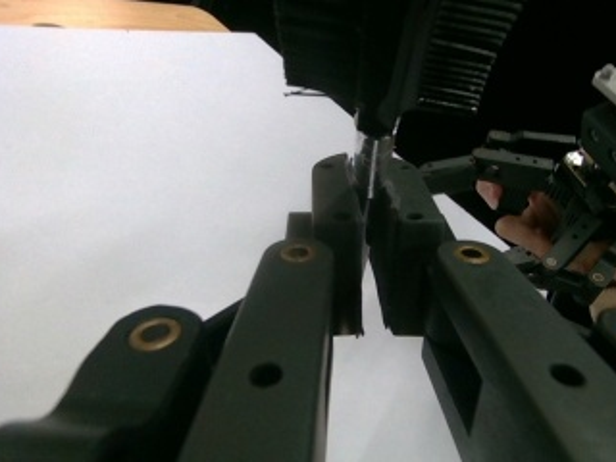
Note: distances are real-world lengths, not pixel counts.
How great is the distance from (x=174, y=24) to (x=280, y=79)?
0.518 feet

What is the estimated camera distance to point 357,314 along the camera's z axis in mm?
93

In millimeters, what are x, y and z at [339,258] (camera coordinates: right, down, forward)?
(7, 6, 89)

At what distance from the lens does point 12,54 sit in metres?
0.329

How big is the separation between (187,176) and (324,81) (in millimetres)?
250

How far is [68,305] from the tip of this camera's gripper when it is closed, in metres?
0.179

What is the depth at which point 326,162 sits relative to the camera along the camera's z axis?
0.113 metres

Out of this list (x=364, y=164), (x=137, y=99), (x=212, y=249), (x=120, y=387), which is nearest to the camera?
(x=120, y=387)

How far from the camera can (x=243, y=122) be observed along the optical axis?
41.2cm

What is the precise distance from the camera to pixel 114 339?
63mm

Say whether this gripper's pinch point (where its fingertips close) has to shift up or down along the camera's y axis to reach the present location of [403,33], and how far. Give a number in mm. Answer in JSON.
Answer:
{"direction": "up", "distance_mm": 31}

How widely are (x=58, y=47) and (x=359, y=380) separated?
1.179 ft

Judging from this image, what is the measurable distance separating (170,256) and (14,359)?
0.094 metres

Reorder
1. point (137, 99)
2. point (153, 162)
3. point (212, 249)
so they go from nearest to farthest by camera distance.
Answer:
point (212, 249), point (153, 162), point (137, 99)

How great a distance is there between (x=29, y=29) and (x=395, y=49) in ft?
1.301

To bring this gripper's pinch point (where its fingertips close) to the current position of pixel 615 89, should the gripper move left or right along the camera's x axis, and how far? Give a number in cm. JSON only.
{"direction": "right", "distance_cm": 14.1}

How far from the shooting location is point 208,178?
1.091 feet

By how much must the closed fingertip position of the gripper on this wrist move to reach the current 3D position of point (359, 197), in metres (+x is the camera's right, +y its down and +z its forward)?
(0.000, -0.004, -0.004)

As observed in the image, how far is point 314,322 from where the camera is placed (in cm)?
6.3

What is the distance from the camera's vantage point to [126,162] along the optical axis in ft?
1.001

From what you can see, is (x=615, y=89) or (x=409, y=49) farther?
(x=615, y=89)

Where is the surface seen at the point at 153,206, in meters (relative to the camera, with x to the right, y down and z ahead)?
(-0.103, -0.016, 0.287)

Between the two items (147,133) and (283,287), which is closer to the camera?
(283,287)

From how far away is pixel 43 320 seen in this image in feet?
0.685

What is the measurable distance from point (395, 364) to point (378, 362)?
1.4cm

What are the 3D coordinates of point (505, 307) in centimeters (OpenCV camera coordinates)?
(3.1, 1.2, 6.3)

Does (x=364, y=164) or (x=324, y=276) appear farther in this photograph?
(x=364, y=164)
